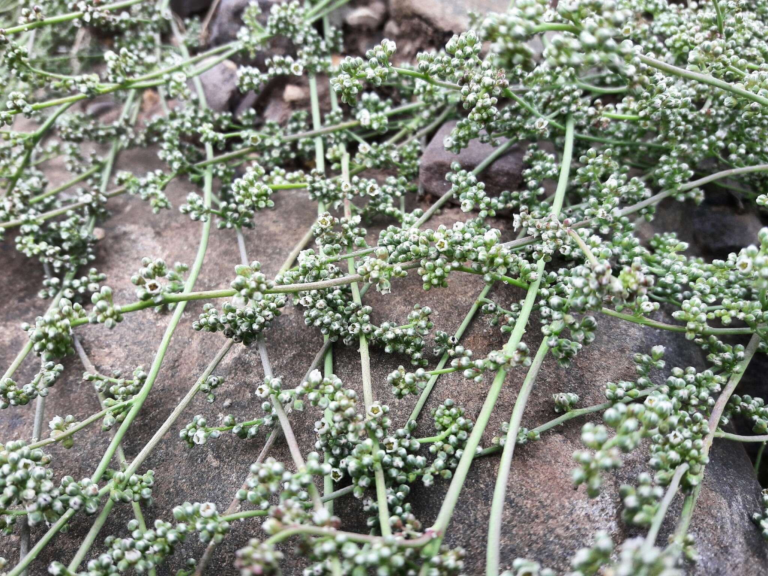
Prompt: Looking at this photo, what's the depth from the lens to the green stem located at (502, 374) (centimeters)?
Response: 12.2 cm

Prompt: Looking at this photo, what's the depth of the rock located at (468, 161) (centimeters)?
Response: 16.6 cm

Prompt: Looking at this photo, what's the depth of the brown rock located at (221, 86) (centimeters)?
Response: 19.4 cm

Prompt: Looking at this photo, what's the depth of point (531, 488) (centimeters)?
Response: 13.2 cm

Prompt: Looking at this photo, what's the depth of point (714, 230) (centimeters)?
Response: 17.9 cm

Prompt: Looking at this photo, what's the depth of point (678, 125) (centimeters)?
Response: 14.9 cm

